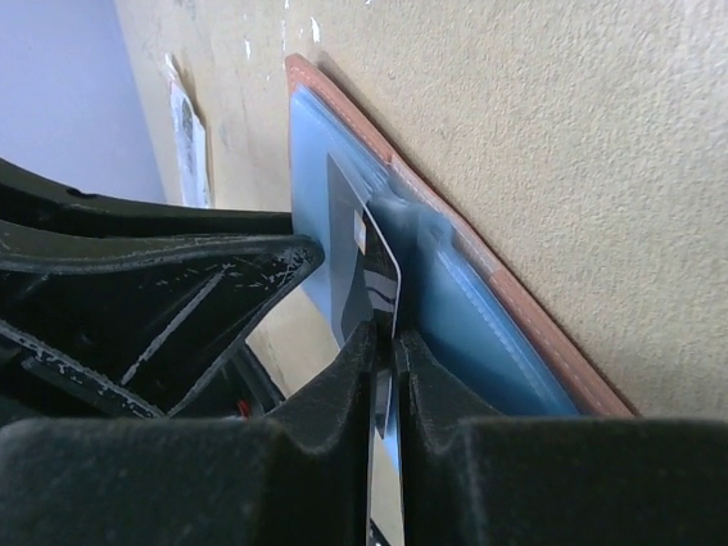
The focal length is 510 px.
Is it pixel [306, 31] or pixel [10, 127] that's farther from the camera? pixel [10, 127]
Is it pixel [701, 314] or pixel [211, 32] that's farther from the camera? pixel [211, 32]
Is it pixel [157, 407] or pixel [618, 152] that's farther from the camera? pixel [157, 407]
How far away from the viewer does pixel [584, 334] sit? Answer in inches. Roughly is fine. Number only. 4
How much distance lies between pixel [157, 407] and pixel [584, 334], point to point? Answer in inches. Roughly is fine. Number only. 6
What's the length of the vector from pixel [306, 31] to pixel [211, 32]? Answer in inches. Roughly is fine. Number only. 5
